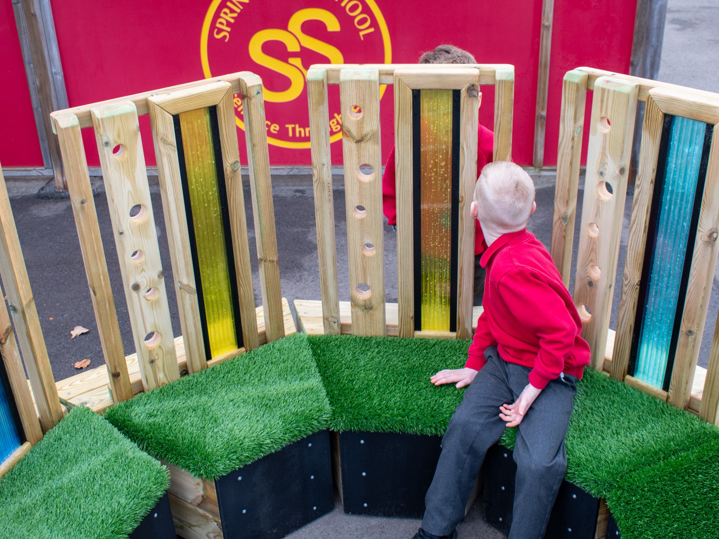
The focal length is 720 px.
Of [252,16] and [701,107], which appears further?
[252,16]

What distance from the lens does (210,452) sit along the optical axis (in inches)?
107

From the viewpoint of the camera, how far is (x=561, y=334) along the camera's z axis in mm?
2561

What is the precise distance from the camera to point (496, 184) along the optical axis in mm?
2604

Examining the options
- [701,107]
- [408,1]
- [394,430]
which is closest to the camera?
[701,107]

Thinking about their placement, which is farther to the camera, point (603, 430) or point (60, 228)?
point (60, 228)

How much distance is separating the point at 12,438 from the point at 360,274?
157 centimetres

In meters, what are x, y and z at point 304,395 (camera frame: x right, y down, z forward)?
(-0.23, 0.52, 2.99)

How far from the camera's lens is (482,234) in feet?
10.8

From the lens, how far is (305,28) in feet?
19.6

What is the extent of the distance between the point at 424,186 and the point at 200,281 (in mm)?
1048

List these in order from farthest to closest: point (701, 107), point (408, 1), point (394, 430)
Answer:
point (408, 1) → point (394, 430) → point (701, 107)

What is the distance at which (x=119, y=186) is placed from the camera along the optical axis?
2.71m

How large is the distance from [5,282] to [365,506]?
1.73m

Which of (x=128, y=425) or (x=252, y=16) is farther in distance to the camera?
(x=252, y=16)

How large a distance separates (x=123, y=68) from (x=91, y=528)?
4742 mm

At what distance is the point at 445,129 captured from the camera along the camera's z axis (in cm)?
295

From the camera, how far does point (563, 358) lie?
8.52 feet

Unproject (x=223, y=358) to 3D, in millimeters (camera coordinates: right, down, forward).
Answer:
(-626, 411, 3314)

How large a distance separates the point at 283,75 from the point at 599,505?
460cm

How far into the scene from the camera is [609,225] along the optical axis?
2843 millimetres

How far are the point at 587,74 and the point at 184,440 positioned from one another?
6.92ft

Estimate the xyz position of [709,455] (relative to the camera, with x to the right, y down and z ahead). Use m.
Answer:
(1.27, 0.67, 2.63)
